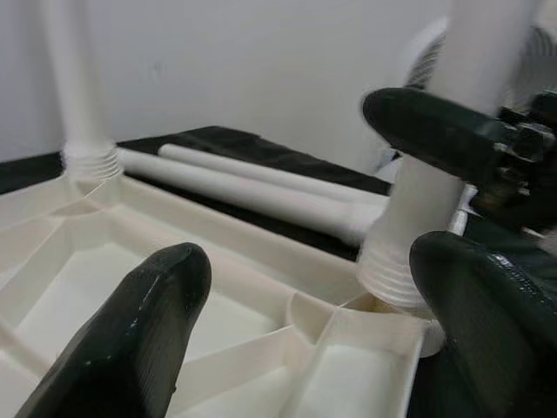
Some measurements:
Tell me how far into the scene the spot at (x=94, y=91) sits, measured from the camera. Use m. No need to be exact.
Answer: I'd estimate 0.30 meters.
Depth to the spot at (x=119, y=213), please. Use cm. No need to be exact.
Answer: That's 31 centimeters.
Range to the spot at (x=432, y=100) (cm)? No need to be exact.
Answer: The camera is 17 centimeters from the spot at (x=432, y=100).
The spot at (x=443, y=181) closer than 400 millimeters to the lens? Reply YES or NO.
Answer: YES
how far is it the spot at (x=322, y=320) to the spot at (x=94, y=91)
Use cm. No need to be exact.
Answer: It comes to 26 centimeters.
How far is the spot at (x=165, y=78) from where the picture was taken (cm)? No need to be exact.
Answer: It's about 59 centimeters away.
